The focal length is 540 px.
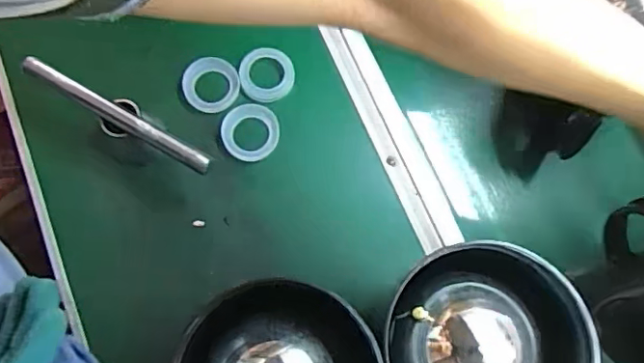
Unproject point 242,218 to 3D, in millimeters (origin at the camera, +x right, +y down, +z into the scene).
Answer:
(-80, 38, 549)

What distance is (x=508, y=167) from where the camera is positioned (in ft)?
1.831

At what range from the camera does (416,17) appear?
28.0 cm

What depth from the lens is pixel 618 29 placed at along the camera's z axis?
11.78 inches

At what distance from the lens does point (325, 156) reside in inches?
22.40

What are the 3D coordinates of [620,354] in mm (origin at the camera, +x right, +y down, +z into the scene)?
(236, 137, 430)

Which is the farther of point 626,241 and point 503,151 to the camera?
point 503,151

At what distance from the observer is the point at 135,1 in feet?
0.724

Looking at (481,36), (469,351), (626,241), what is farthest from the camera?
(626,241)

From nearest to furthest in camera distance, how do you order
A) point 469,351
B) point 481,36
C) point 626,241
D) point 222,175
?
1. point 481,36
2. point 469,351
3. point 626,241
4. point 222,175

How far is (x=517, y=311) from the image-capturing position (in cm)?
35.8

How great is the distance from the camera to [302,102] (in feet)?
1.881

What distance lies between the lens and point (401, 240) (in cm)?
53.5

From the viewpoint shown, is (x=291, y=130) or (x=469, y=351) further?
(x=291, y=130)

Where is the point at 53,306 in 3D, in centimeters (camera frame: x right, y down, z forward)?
(-17.0, 7.9, 34.3)

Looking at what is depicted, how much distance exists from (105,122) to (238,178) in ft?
0.443

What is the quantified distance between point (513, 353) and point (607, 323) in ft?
0.385

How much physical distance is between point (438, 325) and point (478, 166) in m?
0.243

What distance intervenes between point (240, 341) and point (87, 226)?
0.287 meters

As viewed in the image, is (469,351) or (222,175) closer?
(469,351)

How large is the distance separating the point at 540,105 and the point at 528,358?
0.284m

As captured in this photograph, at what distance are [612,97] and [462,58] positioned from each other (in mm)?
85

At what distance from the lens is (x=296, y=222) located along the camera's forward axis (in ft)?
1.797
